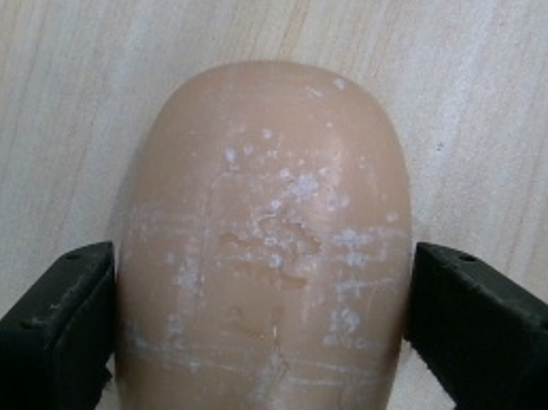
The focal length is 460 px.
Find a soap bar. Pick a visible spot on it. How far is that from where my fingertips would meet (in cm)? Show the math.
Where the fingertips would meet: at (262, 275), depth ≈ 11.4 cm
Soap bar: at (264, 272), depth ≈ 7.4 cm
Forward = object depth − fingertip depth = 7.4 − 11.4 = -4.0 cm
Right of the fingertips ≈ -0.3 cm
Down from the fingertips ≈ -0.3 cm
Distance = √(forward² + right² + down²) = √((-4.0)² + (-0.3)² + (-0.3)²) = 4.0 cm
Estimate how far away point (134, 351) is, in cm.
8.0
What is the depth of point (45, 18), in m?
0.111
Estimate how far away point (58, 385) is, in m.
0.067
